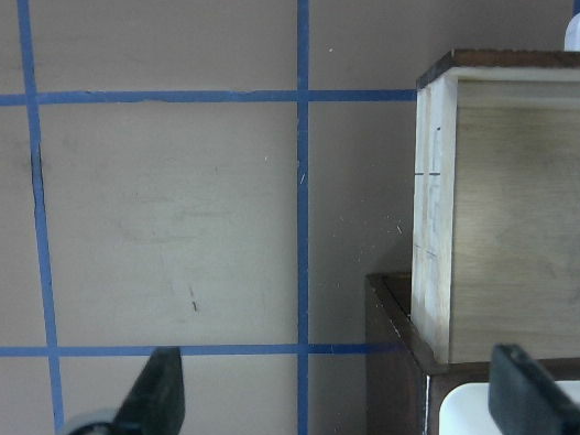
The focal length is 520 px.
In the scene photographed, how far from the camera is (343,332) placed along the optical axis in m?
0.482

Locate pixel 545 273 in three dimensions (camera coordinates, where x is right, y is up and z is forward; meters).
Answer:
(0.173, -0.038, 0.345)

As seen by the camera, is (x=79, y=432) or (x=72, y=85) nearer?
(x=79, y=432)

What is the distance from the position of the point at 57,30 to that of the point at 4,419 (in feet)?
1.203

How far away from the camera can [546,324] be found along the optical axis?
347mm

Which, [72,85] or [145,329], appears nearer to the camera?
[72,85]

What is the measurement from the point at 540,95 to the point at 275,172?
0.223m

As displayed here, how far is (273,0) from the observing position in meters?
0.443

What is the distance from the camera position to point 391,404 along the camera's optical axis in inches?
14.48

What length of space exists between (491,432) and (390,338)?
0.413ft

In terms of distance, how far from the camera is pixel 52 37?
44.9cm

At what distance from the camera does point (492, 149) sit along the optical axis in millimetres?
334

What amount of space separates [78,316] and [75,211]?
0.098 m

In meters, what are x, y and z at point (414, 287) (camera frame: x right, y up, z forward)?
(0.087, -0.050, 0.359)

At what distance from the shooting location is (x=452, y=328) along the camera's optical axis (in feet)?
1.141

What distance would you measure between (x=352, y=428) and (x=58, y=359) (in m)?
0.288

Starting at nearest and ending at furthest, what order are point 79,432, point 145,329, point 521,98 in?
point 79,432 < point 521,98 < point 145,329

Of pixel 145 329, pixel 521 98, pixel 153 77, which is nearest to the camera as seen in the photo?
pixel 521 98

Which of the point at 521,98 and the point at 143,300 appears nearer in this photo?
the point at 521,98

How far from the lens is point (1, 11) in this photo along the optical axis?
446 mm

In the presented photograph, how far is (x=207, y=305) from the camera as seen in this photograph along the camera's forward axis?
0.479 metres

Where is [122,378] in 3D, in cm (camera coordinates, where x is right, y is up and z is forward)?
(-15.9, -15.3, 49.0)

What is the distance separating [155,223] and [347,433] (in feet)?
0.893
